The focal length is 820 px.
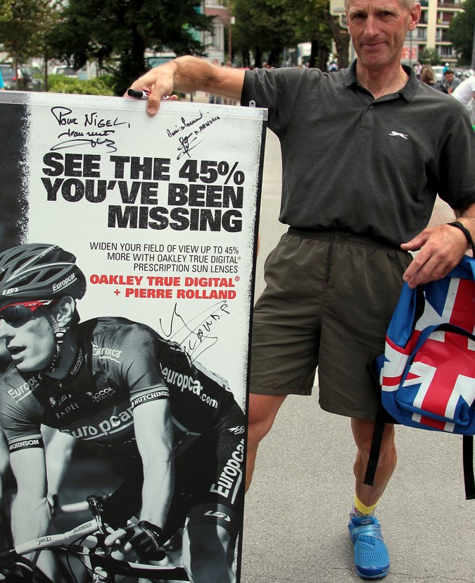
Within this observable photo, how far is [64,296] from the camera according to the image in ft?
7.64

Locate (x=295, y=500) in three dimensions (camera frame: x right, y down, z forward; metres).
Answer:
(0.24, 0.88, 3.45)

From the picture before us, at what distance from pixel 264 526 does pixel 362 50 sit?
71.9 inches

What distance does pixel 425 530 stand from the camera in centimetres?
324

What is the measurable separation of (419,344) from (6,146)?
4.50ft

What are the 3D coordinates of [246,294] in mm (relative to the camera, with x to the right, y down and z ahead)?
(26, 8, 2341)

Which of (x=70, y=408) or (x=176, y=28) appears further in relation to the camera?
(x=176, y=28)

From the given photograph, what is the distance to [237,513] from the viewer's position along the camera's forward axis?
252 centimetres

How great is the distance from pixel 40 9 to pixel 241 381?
2565cm

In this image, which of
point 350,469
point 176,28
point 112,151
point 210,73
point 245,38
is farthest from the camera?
point 245,38

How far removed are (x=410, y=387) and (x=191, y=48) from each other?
43.9m

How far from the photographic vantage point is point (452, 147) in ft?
8.53

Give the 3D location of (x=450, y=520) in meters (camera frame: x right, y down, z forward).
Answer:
(0.86, 0.93, 3.33)

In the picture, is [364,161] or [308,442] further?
[308,442]

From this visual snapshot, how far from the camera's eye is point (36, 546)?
2.52 meters

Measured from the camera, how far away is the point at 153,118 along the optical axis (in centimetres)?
220

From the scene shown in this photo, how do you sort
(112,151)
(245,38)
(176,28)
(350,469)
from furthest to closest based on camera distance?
(245,38), (176,28), (350,469), (112,151)

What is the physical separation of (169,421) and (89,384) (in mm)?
261

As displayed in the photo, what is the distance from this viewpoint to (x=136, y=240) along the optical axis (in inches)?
89.9

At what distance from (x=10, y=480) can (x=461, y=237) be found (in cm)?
155

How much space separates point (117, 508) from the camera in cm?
248

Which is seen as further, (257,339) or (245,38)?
(245,38)

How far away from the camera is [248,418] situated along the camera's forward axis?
8.56 feet
